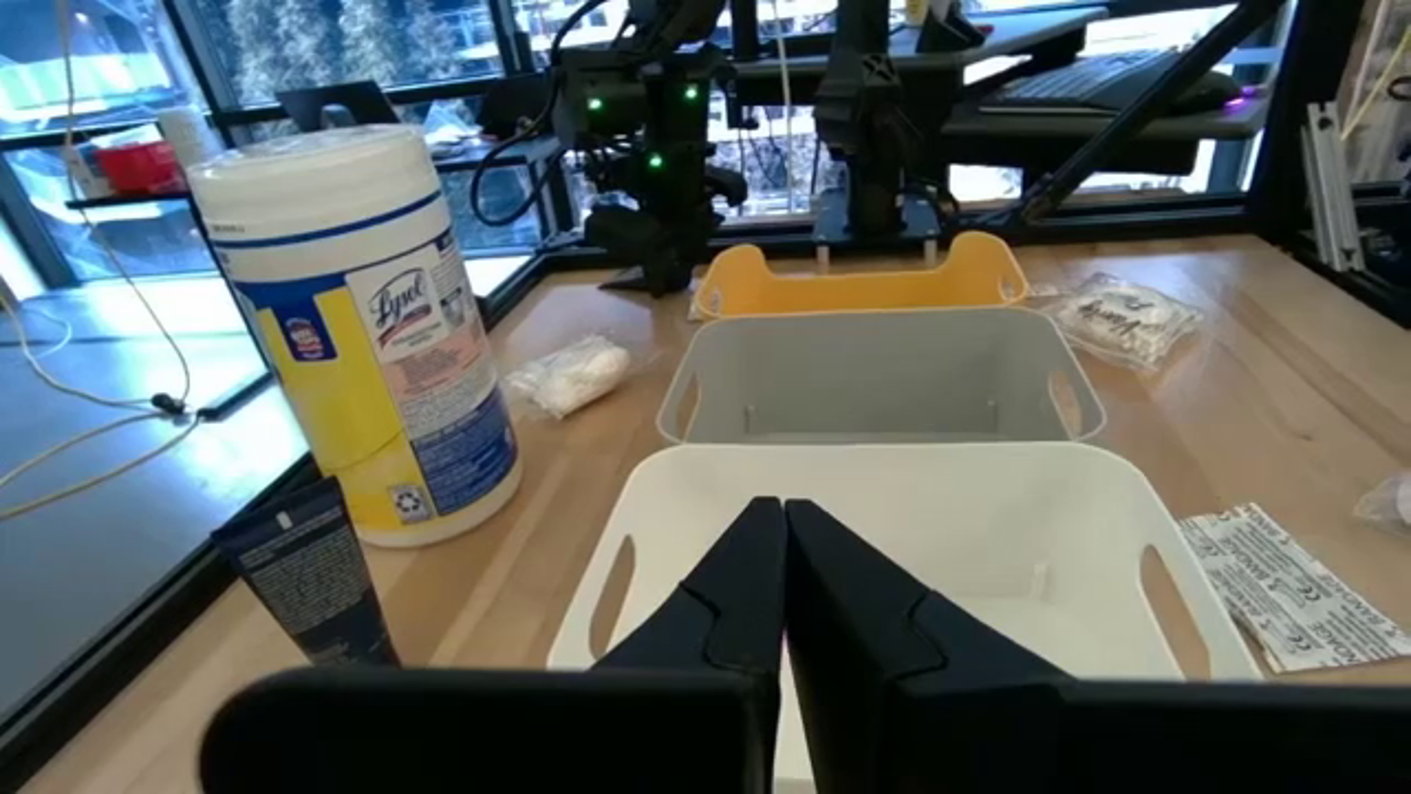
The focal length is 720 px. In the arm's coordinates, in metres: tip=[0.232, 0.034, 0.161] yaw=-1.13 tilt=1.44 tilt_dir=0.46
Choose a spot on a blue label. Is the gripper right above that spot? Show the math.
Blue label: pixel (468, 453)
Going straight down, the gripper lands: below the image
Offset right in the image ≈ -0.160 m
Offset up in the image ≈ 0.248 m
Image right, in the arm's axes = (cos(yaw), sin(yaw)) = (cos(-1.13), sin(-1.13)) = (0.427, -0.904)
Image up, in the arm's axes = (-sin(yaw), cos(yaw)) = (0.904, 0.427)
Move = offset right × image right + offset up × image up = -0.160 × (0.427, -0.904) + 0.248 × (0.904, 0.427) = (0.156, 0.251) m
Target = tip + move = (0.232, 0.034) + (0.156, 0.251) = (0.388, 0.285) m
Distance to move = √(0.156² + 0.251²) = 0.296 m
Lined up (within 0.02 m)? 0.296 ≥ 0.02, so no
